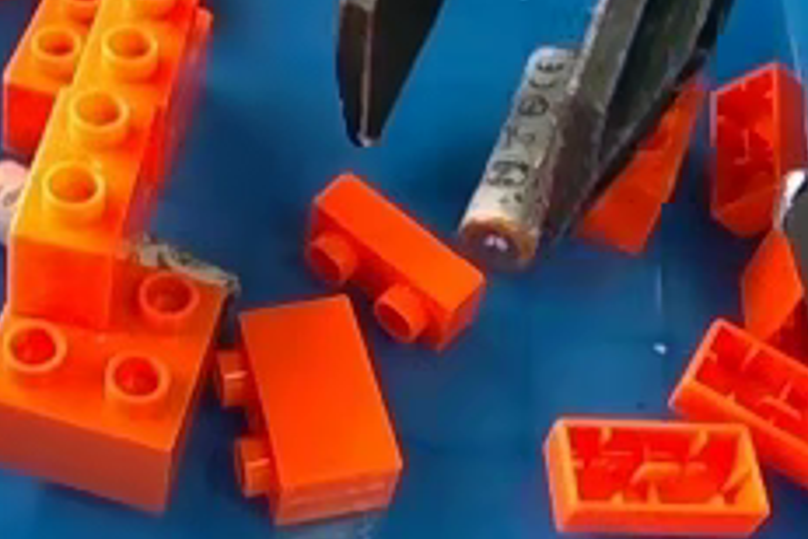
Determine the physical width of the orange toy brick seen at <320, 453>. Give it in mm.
19 mm
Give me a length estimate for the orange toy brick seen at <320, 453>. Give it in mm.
31 mm
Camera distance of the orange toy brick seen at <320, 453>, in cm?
19.7 cm
